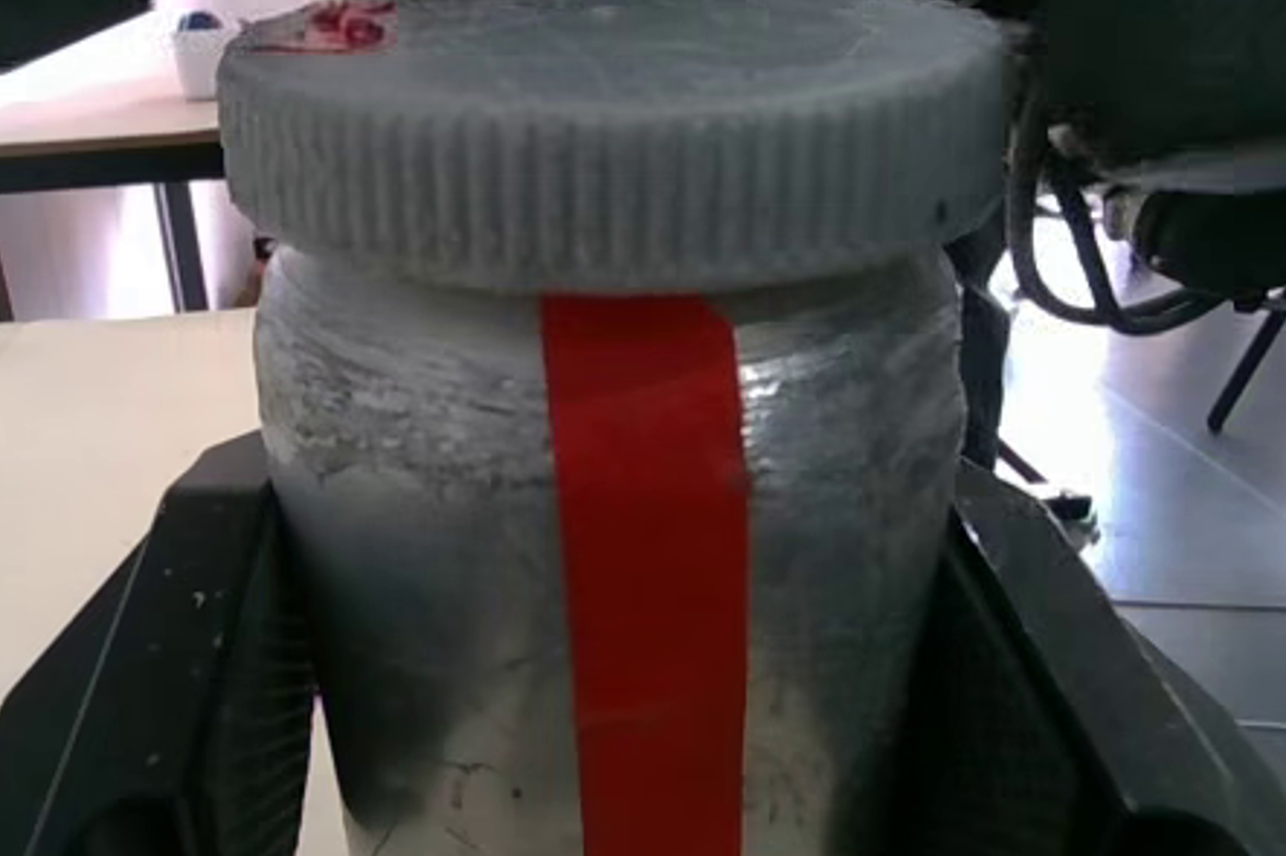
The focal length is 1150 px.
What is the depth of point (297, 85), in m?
0.06
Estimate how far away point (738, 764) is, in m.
0.07
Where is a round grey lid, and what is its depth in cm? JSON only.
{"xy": [544, 132], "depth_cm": 5.7}
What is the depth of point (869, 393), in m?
0.06
